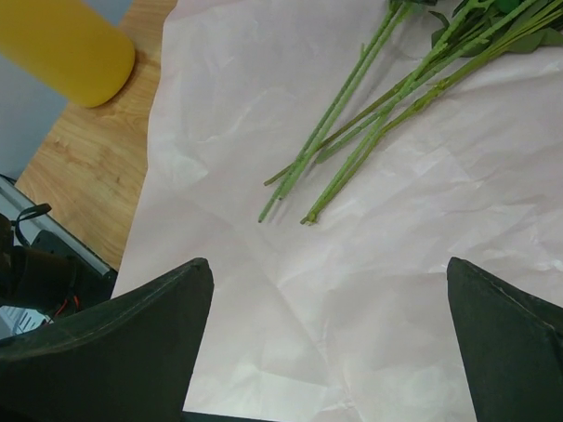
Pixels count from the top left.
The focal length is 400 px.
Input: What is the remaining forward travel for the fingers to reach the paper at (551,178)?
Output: 0.124 m
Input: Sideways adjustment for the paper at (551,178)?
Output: Right 0.165 m
